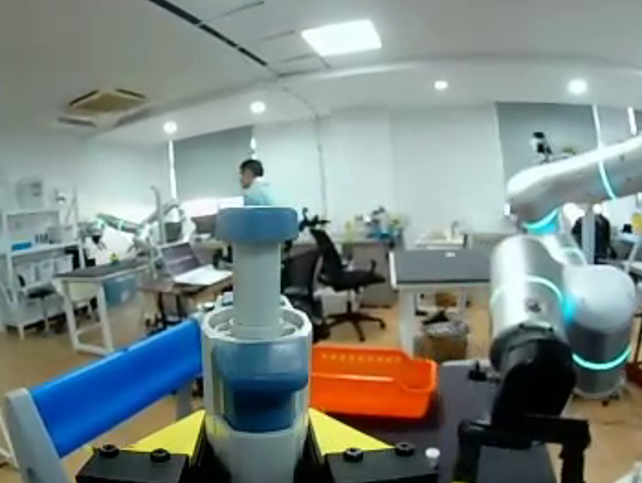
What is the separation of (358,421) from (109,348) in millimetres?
2919

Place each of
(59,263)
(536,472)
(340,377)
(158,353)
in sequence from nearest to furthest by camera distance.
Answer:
(158,353) → (536,472) → (340,377) → (59,263)

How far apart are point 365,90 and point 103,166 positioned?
3.834m

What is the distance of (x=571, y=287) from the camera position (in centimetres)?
39.7

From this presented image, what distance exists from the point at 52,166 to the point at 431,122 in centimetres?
522.1

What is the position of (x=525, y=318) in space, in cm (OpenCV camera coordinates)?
(21.6, 7.5, 36.2)

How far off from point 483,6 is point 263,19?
173.3cm

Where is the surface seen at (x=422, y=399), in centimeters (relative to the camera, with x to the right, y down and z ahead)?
(20.0, 28.9, 67.5)

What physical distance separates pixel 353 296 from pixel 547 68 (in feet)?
10.798

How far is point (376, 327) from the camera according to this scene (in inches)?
141.37

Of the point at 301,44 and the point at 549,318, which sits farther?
the point at 301,44

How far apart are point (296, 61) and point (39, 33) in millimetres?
2430

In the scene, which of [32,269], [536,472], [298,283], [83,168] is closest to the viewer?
[536,472]

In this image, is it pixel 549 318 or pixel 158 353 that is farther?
pixel 158 353

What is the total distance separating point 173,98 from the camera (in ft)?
13.917

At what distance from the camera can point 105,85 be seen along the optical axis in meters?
3.292

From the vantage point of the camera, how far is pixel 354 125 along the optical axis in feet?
17.585

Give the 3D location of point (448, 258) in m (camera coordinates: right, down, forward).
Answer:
(0.917, 0.107, 2.693)

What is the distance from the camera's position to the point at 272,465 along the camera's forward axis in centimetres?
8.7

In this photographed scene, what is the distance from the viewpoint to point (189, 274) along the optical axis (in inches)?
95.16

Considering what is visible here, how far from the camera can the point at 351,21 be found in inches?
110.73

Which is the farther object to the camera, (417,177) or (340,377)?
(417,177)

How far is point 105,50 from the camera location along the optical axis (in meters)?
2.573
